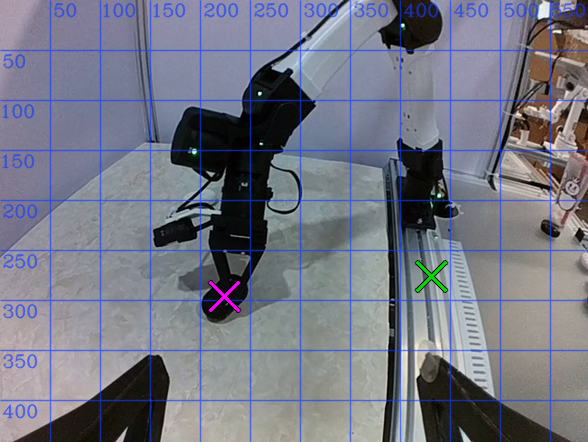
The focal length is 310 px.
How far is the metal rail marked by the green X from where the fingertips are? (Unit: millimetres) 426 mm
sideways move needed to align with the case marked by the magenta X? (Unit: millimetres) left 83 mm
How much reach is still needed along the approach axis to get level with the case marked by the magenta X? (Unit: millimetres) 233 mm
